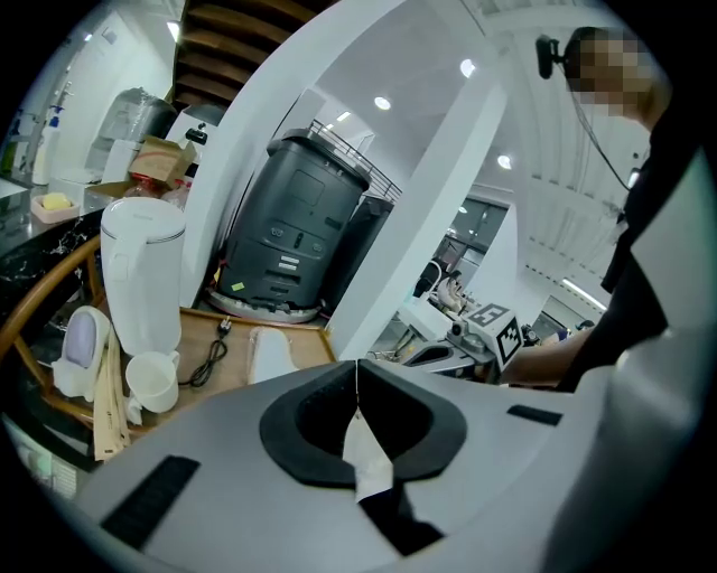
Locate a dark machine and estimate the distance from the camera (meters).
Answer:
[289, 228], 0.765 meters

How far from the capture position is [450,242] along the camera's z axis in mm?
5841

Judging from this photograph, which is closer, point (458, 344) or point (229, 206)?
point (458, 344)

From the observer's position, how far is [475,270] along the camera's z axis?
4797 millimetres

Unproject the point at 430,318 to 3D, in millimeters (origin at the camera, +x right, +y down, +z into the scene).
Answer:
(471, 231, 1012)

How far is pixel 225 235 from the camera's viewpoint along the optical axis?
1.156 m

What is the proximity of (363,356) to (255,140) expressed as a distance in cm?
140.1

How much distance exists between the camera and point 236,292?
0.767 m

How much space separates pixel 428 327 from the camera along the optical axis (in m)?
0.801

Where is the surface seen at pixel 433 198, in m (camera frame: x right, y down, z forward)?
(0.351, -0.387, 0.692)

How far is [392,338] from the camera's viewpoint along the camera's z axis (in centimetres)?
156.0

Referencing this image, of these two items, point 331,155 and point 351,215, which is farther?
point 351,215

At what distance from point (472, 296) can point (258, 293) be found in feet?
17.474

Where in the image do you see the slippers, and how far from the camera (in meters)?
(269, 351), 0.349 meters

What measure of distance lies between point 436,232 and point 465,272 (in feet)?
17.515

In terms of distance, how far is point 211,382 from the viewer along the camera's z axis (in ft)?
0.770

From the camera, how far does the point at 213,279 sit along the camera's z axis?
0.737 meters

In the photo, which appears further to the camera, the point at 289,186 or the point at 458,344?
the point at 289,186

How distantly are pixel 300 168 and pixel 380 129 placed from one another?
18.967 ft
